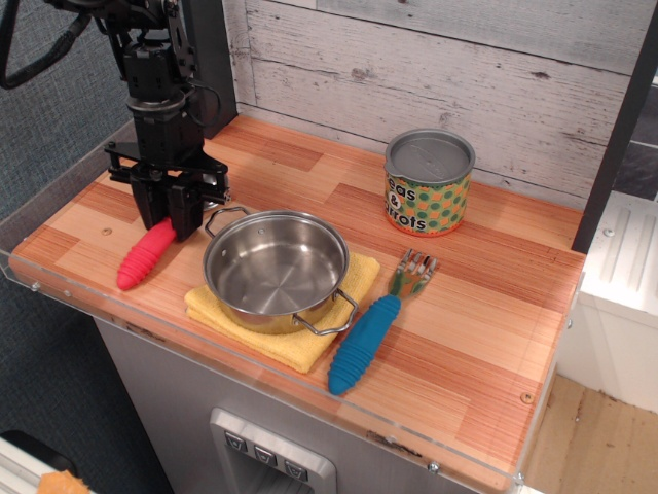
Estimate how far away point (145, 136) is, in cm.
44.6
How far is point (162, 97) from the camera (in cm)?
42.7
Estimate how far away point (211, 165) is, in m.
0.454
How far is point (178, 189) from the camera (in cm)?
45.7
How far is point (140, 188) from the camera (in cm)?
47.1
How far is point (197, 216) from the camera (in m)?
0.496
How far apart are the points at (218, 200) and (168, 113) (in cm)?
7.1
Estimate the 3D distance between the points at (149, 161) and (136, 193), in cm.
3.3
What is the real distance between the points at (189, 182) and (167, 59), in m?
0.089
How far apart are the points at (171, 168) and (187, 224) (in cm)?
4.6
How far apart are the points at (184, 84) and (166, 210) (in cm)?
11.4
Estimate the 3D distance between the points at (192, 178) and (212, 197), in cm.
1.9
